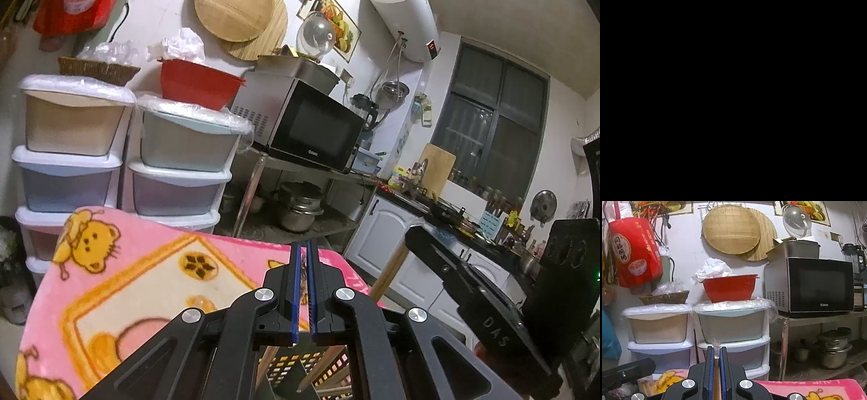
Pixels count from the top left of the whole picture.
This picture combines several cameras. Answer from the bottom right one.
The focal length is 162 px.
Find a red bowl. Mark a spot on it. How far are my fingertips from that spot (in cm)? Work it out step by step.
Where the fingertips would meet: at (717, 356), depth ≈ 12.9 cm
Red bowl: at (729, 290), depth ≈ 72.1 cm
Forward = object depth - fingertip depth = 72.1 - 12.9 = 59.2 cm
Right of the fingertips ≈ 6.1 cm
Down from the fingertips ≈ -13.4 cm
Total distance = √(forward² + right² + down²) = √(59.2² + 6.1² + (-13.4)²) = 61.0 cm
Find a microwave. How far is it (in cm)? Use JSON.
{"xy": [818, 285], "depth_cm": 65.4}
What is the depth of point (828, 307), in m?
0.653
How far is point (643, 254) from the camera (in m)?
0.761
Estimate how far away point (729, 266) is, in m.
1.012
